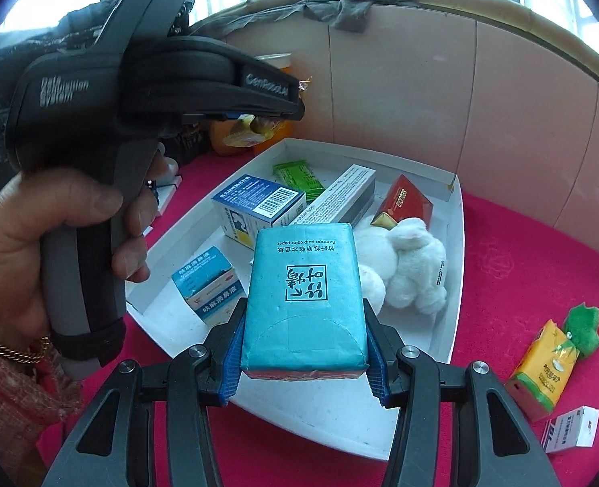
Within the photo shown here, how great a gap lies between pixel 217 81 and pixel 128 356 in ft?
0.748

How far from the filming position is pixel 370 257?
16.7cm

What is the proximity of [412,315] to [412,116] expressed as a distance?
25.7 centimetres

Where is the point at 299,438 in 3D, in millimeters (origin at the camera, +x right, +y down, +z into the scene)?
(0, 129, 126)

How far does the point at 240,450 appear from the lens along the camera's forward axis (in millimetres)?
120

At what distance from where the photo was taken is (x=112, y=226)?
0.076 metres

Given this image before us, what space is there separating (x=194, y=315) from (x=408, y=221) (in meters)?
0.193

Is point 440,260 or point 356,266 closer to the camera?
point 356,266

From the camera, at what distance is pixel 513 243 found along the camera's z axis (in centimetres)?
22.1

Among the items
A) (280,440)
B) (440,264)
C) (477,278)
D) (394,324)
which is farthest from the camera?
(477,278)

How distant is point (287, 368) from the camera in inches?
3.25

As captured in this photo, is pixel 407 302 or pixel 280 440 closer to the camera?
pixel 280 440

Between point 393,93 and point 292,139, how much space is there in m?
0.160

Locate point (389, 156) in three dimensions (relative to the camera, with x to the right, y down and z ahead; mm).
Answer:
(116, -113, 292)

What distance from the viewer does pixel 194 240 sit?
24.9 cm

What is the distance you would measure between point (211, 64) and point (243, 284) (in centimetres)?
18.6

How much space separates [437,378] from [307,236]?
83 millimetres

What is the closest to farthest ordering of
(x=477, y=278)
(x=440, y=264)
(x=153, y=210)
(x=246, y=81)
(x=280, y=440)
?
(x=246, y=81), (x=153, y=210), (x=280, y=440), (x=440, y=264), (x=477, y=278)

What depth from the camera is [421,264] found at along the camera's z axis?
157 millimetres

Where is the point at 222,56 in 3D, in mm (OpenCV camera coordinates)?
(-24, -58, 58)

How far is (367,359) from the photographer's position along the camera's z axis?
0.271ft

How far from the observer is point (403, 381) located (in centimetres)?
6.6

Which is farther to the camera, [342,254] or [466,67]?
[466,67]
